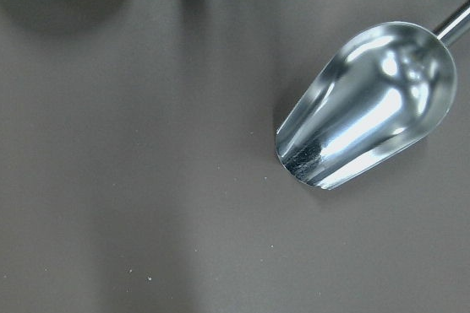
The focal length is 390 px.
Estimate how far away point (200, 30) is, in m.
0.349
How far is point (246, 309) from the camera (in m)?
0.362
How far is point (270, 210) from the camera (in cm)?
35.5
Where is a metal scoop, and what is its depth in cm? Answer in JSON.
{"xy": [365, 105], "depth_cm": 31.9}
